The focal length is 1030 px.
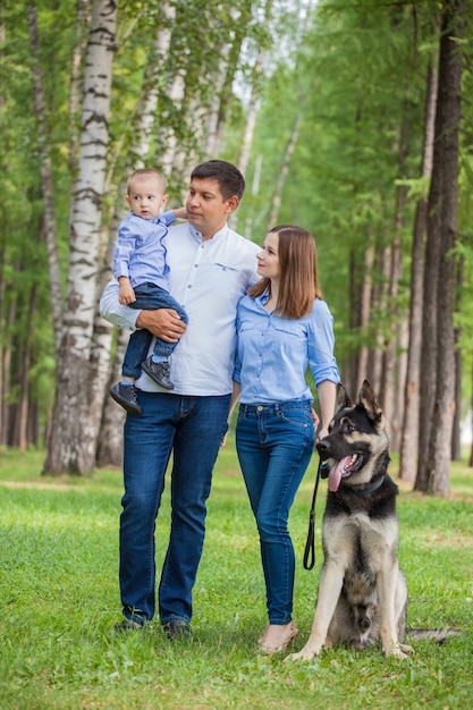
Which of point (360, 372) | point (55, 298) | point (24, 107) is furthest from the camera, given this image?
point (360, 372)

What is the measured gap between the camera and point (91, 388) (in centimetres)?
1803

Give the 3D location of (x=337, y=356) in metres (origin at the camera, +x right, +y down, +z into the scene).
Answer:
(3.27, 0.06, 33.41)

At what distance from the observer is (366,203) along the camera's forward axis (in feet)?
85.3

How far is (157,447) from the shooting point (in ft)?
20.2

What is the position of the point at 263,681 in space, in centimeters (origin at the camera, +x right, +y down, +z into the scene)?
(14, 170, 537)

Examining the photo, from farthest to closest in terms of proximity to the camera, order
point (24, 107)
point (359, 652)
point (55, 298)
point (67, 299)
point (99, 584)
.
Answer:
point (24, 107), point (55, 298), point (67, 299), point (99, 584), point (359, 652)

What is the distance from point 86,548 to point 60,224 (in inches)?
878

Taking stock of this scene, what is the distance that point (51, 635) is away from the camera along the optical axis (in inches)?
234

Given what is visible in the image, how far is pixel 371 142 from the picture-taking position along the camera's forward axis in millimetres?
25844

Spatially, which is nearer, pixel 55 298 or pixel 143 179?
pixel 143 179

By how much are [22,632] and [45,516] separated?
5453mm

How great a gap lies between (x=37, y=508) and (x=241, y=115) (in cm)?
1585

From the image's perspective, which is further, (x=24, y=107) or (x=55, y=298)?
(x=24, y=107)

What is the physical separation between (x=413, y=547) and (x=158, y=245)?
20.0 ft

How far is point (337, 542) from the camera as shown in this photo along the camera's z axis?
5.98m

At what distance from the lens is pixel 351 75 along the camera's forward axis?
20.5 metres

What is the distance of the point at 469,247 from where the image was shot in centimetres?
1739

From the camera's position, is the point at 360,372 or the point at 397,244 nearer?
the point at 397,244

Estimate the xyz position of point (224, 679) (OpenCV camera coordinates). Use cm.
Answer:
(-7, 170, 539)

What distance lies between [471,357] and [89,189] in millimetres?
23783

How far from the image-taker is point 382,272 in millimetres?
28391

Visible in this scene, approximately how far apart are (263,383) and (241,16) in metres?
15.1
